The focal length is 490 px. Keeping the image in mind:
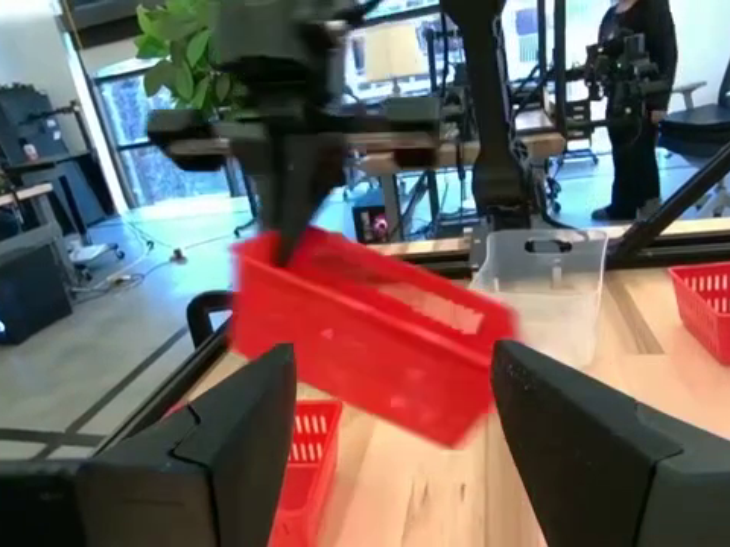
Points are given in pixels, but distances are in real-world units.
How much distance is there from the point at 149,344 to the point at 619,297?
253.7cm

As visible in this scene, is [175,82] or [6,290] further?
[6,290]

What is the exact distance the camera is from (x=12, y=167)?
3492 mm

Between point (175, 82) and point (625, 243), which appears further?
point (625, 243)

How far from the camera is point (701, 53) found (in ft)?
11.119

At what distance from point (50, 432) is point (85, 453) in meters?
0.320

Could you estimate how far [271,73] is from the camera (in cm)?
27.3

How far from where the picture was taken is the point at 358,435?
1.428 ft

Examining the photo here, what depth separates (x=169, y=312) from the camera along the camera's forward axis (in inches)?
118.56

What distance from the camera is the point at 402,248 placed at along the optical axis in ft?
2.871

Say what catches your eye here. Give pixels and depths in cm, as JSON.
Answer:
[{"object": "held basket", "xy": [365, 342], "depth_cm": 22.9}]

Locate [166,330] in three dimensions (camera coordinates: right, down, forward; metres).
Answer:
(-1.137, 0.327, 2.772)

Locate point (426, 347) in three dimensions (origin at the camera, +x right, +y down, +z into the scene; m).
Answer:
(0.027, 0.033, 0.221)

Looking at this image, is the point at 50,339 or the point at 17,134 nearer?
the point at 50,339

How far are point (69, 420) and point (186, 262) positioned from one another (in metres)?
2.059

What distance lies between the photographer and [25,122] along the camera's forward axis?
3.933 metres

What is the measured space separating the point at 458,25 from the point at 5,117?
4502mm

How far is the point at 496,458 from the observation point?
0.387 metres
